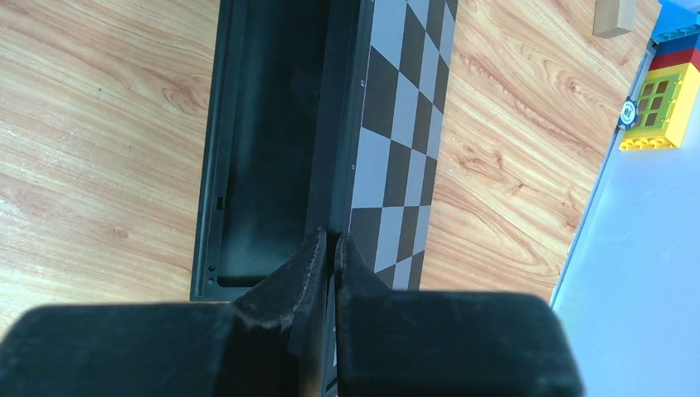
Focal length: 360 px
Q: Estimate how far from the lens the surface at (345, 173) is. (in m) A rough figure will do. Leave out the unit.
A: 0.14
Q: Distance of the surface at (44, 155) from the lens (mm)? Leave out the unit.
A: 212
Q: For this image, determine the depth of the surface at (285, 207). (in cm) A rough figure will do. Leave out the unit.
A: 20
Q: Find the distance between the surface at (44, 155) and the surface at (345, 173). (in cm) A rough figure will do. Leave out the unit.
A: 20
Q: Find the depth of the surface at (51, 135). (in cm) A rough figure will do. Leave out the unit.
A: 21
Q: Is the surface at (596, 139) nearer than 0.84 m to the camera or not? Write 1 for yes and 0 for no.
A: 1
